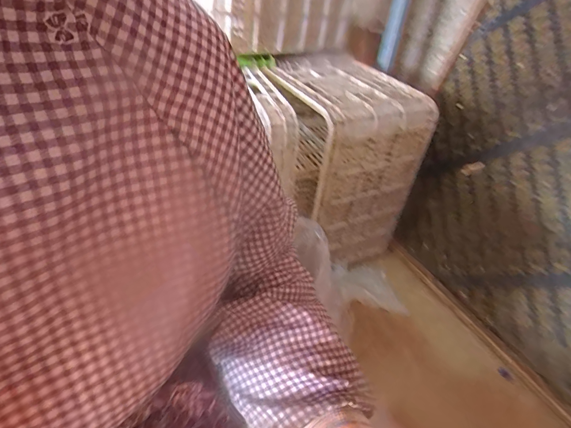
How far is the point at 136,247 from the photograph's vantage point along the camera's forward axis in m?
0.171

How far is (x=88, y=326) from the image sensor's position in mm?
165

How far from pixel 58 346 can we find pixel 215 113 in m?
0.149

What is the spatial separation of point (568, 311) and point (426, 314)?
29.7 centimetres

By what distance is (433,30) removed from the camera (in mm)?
1257

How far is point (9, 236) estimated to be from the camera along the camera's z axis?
4.74 inches

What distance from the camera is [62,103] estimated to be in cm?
12.5

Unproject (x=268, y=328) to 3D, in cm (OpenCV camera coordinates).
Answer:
(-1.5, 9.8, 28.7)

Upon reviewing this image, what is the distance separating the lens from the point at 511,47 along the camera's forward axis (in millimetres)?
810

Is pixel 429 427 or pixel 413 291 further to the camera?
pixel 413 291

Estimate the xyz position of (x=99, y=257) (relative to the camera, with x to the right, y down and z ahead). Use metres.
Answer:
(-0.089, 0.021, 0.160)

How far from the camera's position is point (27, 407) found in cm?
15.3

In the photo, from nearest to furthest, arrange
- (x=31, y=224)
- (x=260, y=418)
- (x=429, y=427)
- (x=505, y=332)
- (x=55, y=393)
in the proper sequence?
(x=31, y=224) < (x=55, y=393) < (x=260, y=418) < (x=429, y=427) < (x=505, y=332)

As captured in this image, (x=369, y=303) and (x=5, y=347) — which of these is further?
(x=369, y=303)

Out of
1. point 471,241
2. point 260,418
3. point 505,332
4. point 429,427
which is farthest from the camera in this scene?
point 471,241

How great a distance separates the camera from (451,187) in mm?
942

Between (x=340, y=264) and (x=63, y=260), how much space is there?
842 mm

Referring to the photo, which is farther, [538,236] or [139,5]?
[538,236]

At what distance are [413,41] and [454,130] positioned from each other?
60.4 centimetres

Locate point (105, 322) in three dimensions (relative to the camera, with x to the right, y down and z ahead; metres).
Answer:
(-0.091, 0.055, 0.170)

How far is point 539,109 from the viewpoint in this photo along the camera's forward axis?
2.446 feet

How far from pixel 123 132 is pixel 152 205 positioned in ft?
0.126

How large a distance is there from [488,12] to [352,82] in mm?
434
